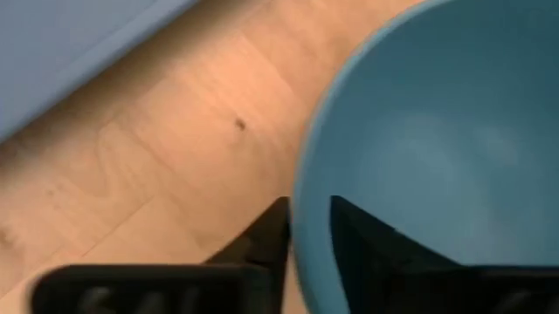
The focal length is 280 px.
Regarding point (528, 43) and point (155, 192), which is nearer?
point (528, 43)

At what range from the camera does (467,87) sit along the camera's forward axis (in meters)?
0.131

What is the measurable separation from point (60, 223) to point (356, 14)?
0.195 meters

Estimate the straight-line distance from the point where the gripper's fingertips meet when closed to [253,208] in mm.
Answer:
53

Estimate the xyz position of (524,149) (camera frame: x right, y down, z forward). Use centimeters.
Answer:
(11.9, -0.5, 13.7)

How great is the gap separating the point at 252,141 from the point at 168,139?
0.146 feet

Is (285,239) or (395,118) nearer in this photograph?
(285,239)

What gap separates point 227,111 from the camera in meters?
0.153

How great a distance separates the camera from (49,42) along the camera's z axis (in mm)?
139

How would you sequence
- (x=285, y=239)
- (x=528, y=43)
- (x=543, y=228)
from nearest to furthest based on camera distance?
(x=285, y=239) → (x=528, y=43) → (x=543, y=228)

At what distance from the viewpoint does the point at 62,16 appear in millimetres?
140

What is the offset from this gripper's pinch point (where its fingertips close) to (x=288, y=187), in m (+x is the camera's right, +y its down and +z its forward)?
(-0.006, -0.003, 0.049)

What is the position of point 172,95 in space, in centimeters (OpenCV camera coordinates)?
(-5.7, -3.4, 14.9)

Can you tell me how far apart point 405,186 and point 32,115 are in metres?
0.177

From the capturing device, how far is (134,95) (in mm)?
146

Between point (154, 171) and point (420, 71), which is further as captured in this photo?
point (154, 171)

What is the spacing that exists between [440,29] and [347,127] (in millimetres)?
52

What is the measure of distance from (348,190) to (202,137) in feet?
0.264

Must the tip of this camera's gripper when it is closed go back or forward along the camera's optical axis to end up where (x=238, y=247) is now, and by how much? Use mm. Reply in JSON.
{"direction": "back", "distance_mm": 43}

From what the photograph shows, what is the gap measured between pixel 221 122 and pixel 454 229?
0.433 feet

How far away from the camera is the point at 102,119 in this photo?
0.144 metres

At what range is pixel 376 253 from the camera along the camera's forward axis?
6.4 cm

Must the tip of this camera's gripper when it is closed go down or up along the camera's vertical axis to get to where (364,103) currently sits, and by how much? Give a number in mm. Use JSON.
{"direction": "up", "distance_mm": 43}

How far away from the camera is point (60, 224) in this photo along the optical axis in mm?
142

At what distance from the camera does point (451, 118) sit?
0.138m

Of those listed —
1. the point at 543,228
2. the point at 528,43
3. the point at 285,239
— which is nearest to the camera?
the point at 285,239

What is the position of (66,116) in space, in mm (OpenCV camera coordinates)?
(-108, -22, 142)
